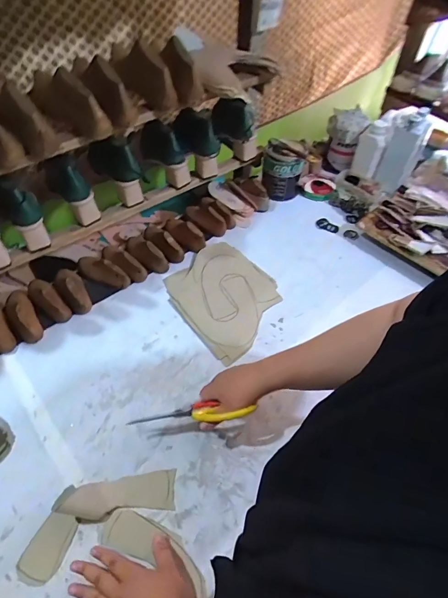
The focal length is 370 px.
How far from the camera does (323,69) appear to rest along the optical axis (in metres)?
1.38

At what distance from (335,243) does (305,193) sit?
205 mm

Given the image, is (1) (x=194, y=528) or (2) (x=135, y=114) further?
(2) (x=135, y=114)

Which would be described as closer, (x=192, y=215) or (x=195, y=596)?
(x=195, y=596)

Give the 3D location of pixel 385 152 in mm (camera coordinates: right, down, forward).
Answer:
(448, -406, 1021)

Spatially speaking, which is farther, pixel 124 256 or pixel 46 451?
pixel 124 256

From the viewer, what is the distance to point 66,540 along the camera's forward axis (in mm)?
559

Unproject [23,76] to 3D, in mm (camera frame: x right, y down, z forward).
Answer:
(-462, -511, 844)

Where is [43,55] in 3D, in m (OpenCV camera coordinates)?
(-0.417, -0.563, 0.848)

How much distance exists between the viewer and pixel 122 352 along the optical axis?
0.73 metres

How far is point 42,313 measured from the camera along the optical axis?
2.539 feet

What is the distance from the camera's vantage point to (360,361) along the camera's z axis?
1.627ft

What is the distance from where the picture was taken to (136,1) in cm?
89.0

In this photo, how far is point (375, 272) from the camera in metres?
0.86

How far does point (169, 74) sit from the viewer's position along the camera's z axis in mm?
660

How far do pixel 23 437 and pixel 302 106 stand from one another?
1.46m

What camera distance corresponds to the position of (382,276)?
0.85m

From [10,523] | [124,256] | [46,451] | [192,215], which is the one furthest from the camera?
[192,215]

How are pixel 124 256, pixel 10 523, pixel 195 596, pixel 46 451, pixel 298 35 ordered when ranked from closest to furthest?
pixel 195 596, pixel 10 523, pixel 46 451, pixel 124 256, pixel 298 35

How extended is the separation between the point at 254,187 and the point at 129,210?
0.35m

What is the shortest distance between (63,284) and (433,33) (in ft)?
4.29

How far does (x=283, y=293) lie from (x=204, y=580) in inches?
21.29

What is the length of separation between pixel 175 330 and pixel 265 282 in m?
0.23
